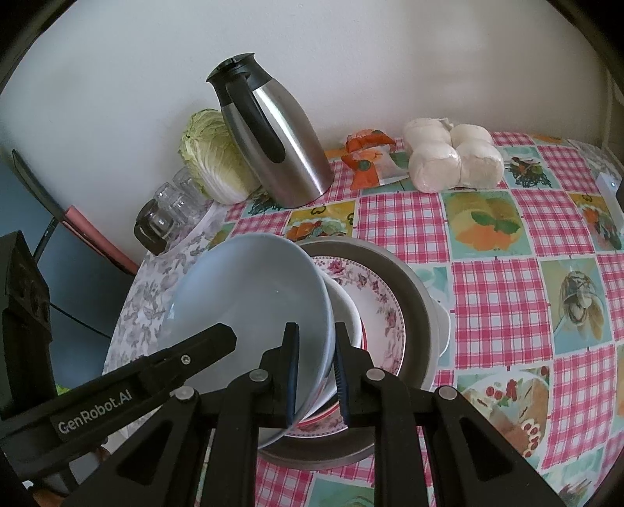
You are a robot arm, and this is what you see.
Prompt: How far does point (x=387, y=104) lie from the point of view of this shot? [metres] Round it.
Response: 0.38 metres

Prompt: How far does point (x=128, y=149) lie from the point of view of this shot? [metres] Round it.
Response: 0.55 metres

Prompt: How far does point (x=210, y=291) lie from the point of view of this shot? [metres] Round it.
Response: 0.15 metres

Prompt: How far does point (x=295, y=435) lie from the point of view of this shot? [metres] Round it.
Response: 0.16 metres

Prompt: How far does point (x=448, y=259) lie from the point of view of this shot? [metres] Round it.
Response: 0.25 metres

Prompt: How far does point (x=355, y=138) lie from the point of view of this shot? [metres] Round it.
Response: 0.38 metres

